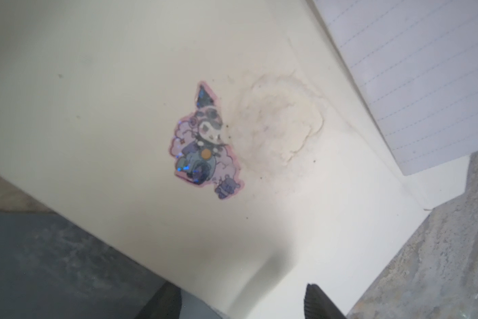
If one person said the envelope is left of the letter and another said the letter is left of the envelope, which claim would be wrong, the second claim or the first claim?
The second claim.

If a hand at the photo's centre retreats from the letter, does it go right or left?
Left.

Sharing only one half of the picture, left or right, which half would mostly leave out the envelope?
Right.

